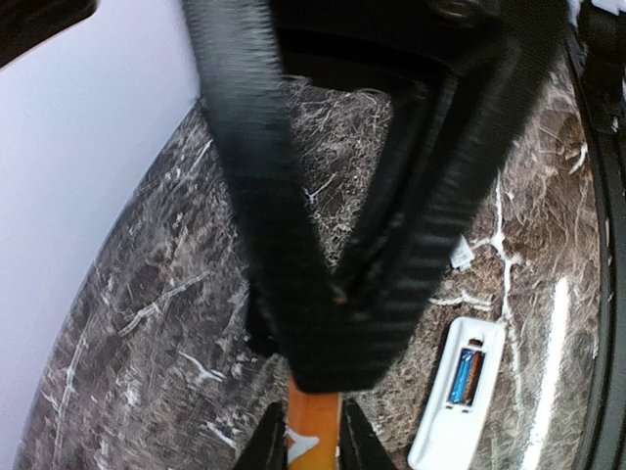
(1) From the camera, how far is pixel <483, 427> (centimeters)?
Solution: Around 21.4 centimeters.
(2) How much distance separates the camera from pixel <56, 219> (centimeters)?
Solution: The depth is 47.2 centimeters.
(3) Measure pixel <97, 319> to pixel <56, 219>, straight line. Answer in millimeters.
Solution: approx 196 millimeters
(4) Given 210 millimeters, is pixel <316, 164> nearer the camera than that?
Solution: no
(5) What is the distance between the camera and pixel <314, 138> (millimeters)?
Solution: I'd estimate 456 millimeters.
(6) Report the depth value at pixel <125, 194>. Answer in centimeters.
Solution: 59.1 centimeters from the camera.
